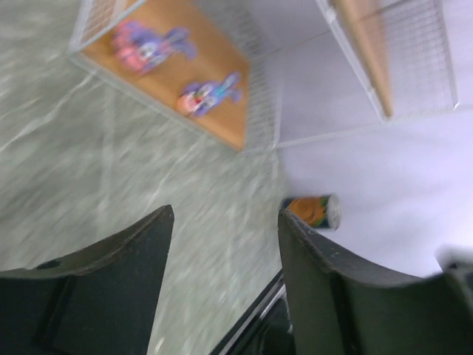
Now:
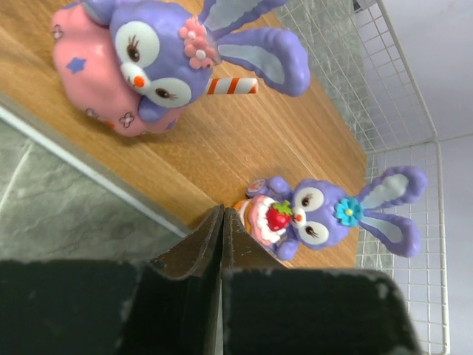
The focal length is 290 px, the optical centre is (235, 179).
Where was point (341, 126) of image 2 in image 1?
[231, 47]
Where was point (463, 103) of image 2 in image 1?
[305, 21]
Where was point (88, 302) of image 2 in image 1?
on the gripper
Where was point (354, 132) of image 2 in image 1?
[243, 47]
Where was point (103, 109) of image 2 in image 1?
[137, 65]
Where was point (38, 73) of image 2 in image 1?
[110, 55]
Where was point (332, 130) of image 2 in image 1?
[226, 51]
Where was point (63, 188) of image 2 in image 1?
[123, 93]
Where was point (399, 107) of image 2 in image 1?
[274, 24]
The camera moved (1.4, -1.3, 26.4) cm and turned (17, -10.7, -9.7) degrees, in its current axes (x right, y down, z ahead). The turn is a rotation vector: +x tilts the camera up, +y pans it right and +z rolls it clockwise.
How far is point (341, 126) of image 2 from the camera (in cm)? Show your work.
Same point in image 1: (231, 47)
Lens distortion: small
With the camera's turn undone = (231, 47) rotated by (-17, 10.7, 9.7) degrees = (298, 145)
Disparity in x = 298 - 341 = -43 px
Pixels from centre = 298 - 235 = 63 px
Depth = (focal length * move right - pixels from centre * move ahead) / disparity = (290 * 1.4 - 63 * 26.4) / (-43) = (406 - 1663.2) / (-43) = -1257.2 / (-43) = 29.2 cm
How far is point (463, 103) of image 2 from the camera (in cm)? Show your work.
Same point in image 1: (305, 21)
Lens distortion: small
With the camera's turn undone = (305, 21) rotated by (-17, 10.7, 9.7) degrees = (373, 130)
Disparity in x = 373 - 463 = -90 px
Pixels from centre = 373 - 235 = 138 px
Depth = (focal length * move right - pixels from centre * move ahead) / disparity = (290 * 1.4 - 138 * 26.4) / (-90) = (406 - 3643.2) / (-90) = -3237.2 / (-90) = 36.0 cm
